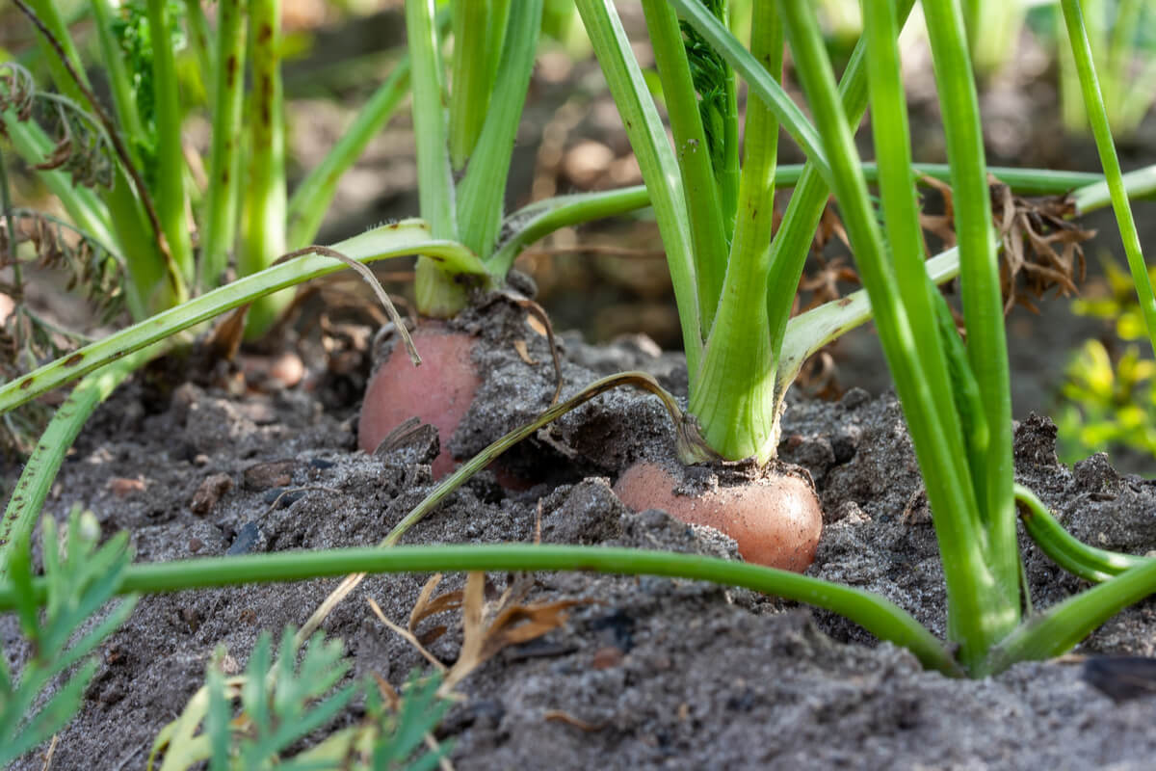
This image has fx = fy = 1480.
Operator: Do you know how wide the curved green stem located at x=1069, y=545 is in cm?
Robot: 0.5
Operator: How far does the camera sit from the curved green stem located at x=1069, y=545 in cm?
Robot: 24.9
